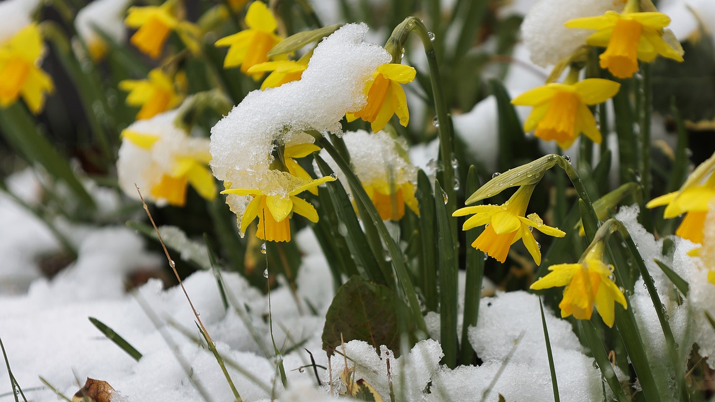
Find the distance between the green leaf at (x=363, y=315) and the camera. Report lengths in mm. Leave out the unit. 537
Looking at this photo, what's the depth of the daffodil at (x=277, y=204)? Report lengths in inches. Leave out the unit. 18.3
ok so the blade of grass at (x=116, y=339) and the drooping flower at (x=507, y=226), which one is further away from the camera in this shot blade of grass
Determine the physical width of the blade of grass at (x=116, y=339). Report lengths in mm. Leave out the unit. 6
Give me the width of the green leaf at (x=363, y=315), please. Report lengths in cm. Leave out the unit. 4.5
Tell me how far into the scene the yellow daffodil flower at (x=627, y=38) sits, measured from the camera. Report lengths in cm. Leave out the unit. 51.2
